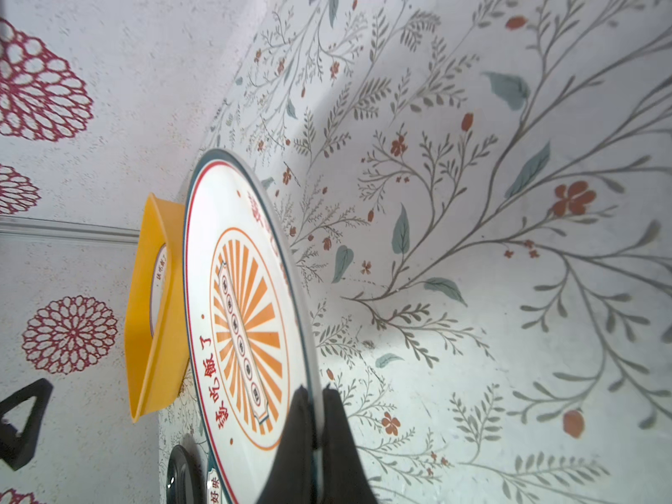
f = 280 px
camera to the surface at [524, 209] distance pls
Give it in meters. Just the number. 0.15
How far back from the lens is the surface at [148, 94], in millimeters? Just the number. 463
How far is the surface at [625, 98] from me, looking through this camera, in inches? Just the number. 5
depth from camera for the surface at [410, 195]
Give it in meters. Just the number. 0.20
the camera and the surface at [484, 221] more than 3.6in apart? yes
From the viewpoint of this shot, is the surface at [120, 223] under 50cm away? no
